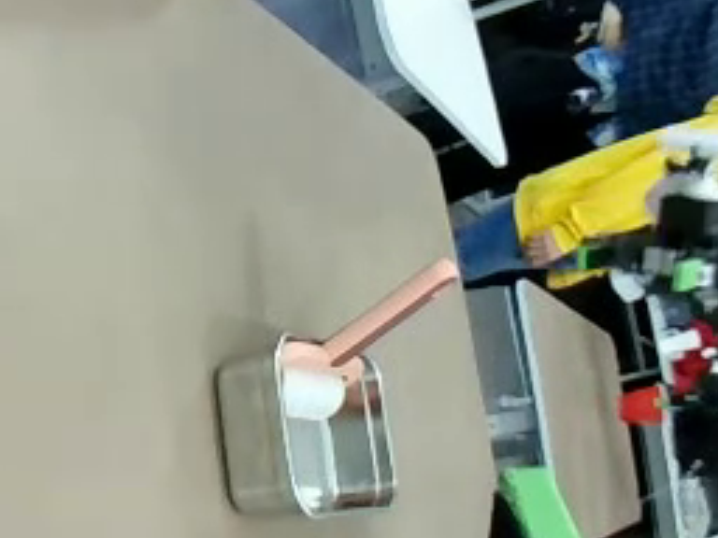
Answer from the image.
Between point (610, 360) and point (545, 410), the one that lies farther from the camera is point (610, 360).
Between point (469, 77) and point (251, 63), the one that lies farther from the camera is point (469, 77).
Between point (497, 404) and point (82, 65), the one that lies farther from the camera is point (497, 404).
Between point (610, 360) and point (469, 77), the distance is 144 centimeters.
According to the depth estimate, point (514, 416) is 213 centimeters from the camera.
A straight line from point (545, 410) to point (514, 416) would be 7 centimeters long.
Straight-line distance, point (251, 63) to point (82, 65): 27 centimeters.
